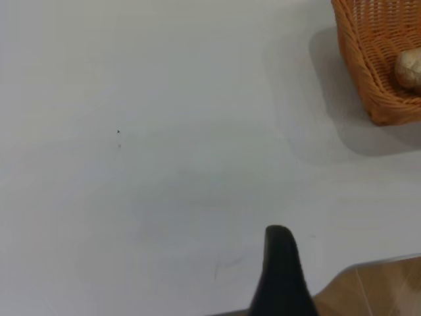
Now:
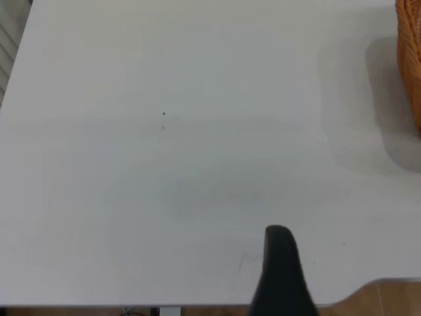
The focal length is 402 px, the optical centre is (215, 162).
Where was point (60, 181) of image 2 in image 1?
[18, 216]
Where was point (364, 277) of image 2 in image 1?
[336, 266]
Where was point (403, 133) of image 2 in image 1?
[354, 120]
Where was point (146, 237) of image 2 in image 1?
[116, 261]
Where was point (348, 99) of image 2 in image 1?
[298, 94]
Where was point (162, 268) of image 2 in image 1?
[137, 290]
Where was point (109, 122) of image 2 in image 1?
[62, 148]
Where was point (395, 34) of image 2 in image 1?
[334, 25]
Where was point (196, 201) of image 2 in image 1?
[162, 215]
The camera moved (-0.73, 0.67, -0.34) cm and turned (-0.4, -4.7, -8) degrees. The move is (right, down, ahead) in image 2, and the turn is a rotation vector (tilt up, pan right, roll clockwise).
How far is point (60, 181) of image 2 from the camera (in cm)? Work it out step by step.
Match in image 1: (18, 216)
Lens distortion: small
With the camera's turn undone = (18, 216) rotated by (0.4, 4.7, 8) degrees = (52, 187)
Parallax in x = 52 - 60 = -8 px, too small to triangulate
Depth by eye ≈ 47.3 cm
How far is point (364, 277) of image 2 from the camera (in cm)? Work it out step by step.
Match in image 1: (336, 266)
Lens distortion: small
With the camera's turn undone = (336, 266) rotated by (0.4, 4.7, 8) degrees = (356, 284)
Parallax in x = 356 - 364 = -8 px, too small to triangulate
Depth by eye ≈ 40.7 cm
